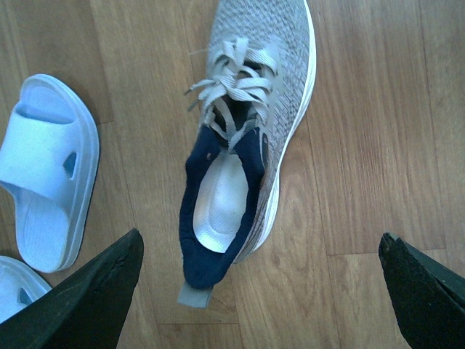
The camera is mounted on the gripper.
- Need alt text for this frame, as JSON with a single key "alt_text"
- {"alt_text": "Top-down view of a grey lace-up sneaker and pale blue slippers on a wooden floor, with dark gripper fingers at the lower edge"}
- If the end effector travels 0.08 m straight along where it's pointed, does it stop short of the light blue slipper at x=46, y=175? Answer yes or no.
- Yes.
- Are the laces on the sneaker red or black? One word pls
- White
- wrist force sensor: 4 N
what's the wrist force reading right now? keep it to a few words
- 4 N
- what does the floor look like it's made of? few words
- Wood or wood-look laminate
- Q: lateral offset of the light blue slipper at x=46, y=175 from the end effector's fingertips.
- 0.204 m to the left.
